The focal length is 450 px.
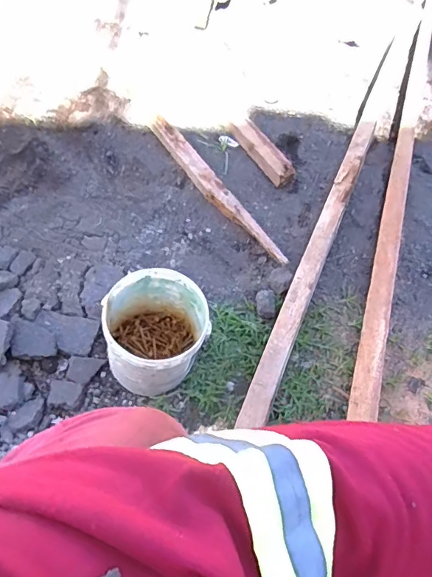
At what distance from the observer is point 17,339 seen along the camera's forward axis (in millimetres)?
880

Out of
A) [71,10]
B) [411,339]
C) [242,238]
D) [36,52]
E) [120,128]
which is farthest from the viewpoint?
[71,10]

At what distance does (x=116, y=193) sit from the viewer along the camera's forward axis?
109.2cm

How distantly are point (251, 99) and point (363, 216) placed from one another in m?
0.486

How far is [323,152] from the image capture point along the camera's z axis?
3.918 ft

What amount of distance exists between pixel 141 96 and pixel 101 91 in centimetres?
11.4

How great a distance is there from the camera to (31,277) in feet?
3.156

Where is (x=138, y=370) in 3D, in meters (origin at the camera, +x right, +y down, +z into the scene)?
(-0.125, 0.133, 0.736)

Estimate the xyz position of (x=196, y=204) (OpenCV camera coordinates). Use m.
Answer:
(-0.047, -0.202, 1.098)

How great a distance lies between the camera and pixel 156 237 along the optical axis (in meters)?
1.045

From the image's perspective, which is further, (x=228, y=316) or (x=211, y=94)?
(x=211, y=94)

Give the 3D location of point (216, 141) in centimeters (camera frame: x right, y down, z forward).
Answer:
(0.1, -38.5, 119.1)

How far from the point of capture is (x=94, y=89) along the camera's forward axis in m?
1.263

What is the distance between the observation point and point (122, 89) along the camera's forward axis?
1.271 m

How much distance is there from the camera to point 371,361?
848 millimetres

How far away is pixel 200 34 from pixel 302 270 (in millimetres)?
981

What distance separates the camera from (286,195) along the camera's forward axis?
1117mm

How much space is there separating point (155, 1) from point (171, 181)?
868 mm

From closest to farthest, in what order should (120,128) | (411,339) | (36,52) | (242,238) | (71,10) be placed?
(411,339)
(242,238)
(120,128)
(36,52)
(71,10)

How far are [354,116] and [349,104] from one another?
58mm

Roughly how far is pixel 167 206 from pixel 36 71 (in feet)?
2.003

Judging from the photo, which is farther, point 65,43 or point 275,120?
point 65,43
